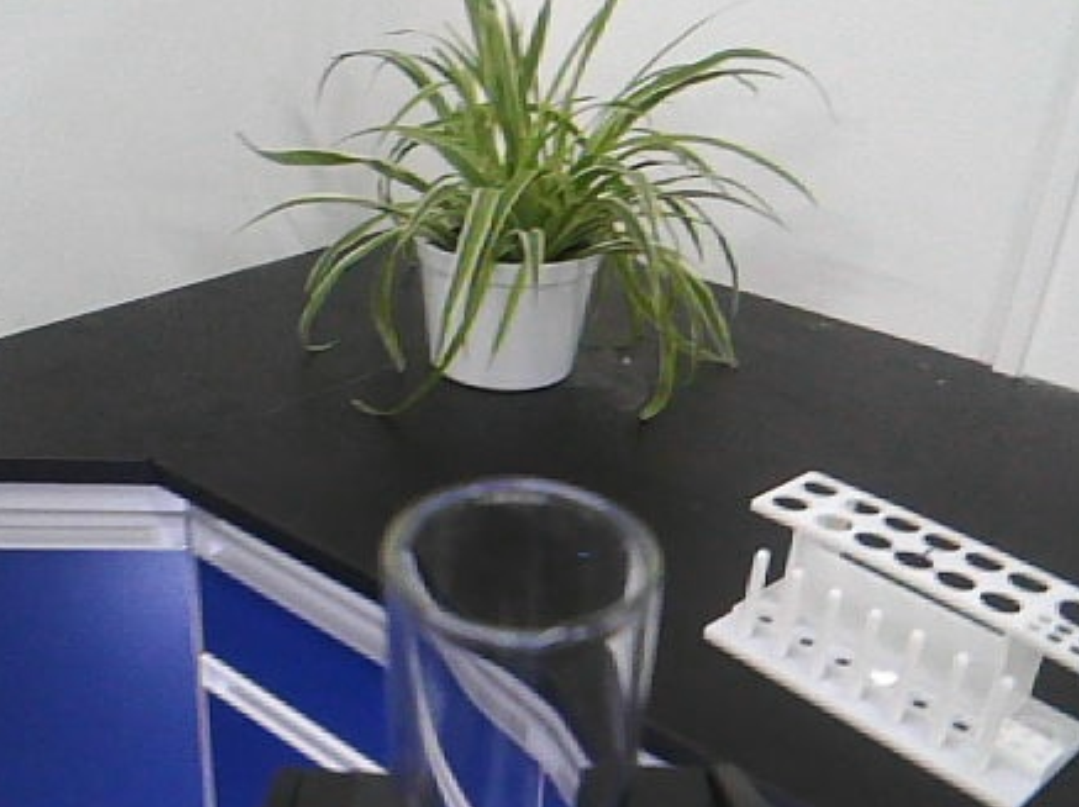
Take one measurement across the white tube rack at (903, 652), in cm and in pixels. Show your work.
Real size ≈ 13.7 cm
Edge pixels: (866, 733), (959, 534)
Size in the image = √((959 − 866)² + (733 − 534)²) = 220 px
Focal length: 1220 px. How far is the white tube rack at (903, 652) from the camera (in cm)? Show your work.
Depth = focal length × real size ÷ size in the image = 1220 × 13.7 ÷ 220 = 76.0 cm
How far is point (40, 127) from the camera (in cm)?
111.5
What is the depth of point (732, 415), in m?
1.113
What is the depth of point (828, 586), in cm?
76.5
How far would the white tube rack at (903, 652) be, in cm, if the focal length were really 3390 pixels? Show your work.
Depth = focal length × real size ÷ size in the image = 3390 × 13.7 ÷ 220 = 211.1 cm
